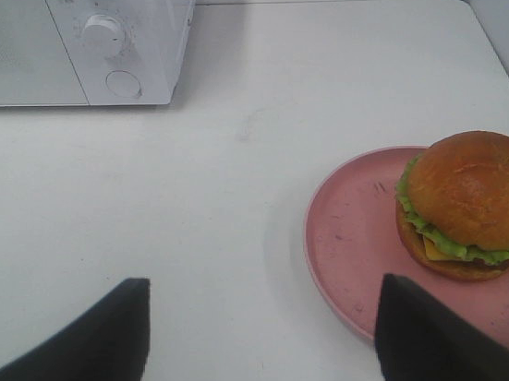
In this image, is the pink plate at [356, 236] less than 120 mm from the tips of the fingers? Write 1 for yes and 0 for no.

0

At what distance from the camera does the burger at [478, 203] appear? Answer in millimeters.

322 mm

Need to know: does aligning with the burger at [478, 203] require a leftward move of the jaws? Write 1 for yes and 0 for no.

0

